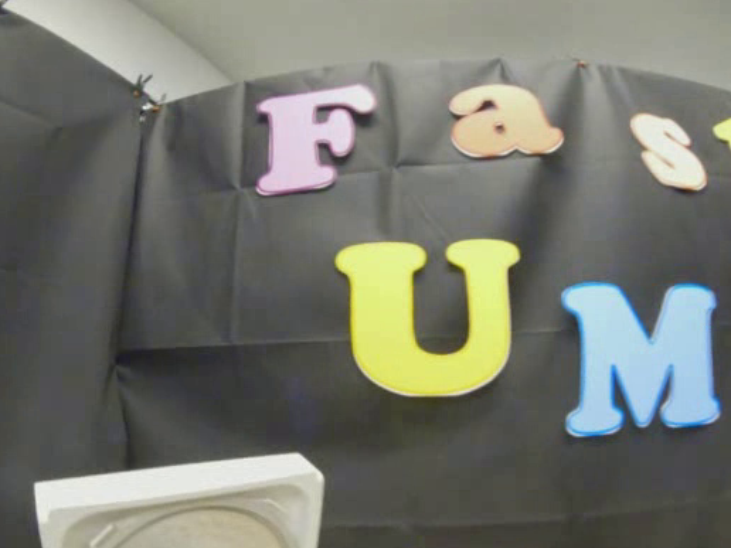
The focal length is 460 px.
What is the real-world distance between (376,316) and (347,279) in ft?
0.357

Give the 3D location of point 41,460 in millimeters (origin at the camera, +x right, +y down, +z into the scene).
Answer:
(-637, 389, 651)

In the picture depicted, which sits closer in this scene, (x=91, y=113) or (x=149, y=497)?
(x=149, y=497)

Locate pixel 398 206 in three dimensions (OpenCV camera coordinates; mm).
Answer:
(74, -168, 967)

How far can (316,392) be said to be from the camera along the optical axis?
0.854 m

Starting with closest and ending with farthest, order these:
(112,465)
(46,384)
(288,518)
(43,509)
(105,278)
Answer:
(43,509), (288,518), (46,384), (112,465), (105,278)

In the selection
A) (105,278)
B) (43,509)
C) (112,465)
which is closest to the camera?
(43,509)

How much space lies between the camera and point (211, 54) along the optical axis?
2826mm

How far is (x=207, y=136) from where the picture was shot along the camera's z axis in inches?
46.00

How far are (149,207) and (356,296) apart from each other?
2.164 ft

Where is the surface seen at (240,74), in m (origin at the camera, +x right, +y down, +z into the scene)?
(-0.836, -1.766, 3.040)

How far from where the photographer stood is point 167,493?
26.5cm

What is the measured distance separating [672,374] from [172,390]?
1077 millimetres

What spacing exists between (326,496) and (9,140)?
1.112 meters

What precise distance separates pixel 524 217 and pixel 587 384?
396 mm

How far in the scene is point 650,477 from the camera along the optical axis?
0.682 metres

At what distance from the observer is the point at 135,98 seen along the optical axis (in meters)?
1.222

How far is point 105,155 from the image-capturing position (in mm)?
1053

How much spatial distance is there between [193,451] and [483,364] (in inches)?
25.23

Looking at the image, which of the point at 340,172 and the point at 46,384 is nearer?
the point at 46,384

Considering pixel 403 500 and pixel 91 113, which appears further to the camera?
pixel 91 113

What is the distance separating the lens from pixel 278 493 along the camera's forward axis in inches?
13.52

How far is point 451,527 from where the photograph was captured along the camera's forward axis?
725 mm
